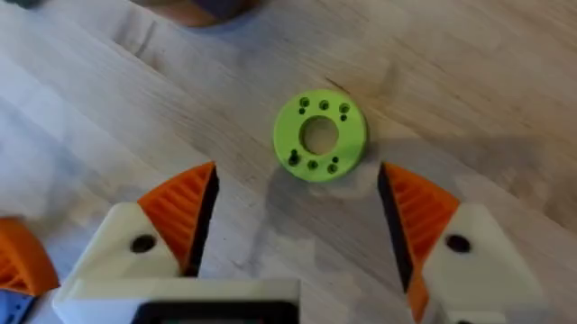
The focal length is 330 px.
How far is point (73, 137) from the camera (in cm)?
39.0
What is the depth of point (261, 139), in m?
0.34
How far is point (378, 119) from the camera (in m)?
0.32
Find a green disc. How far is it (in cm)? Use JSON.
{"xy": [317, 103], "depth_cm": 31.3}
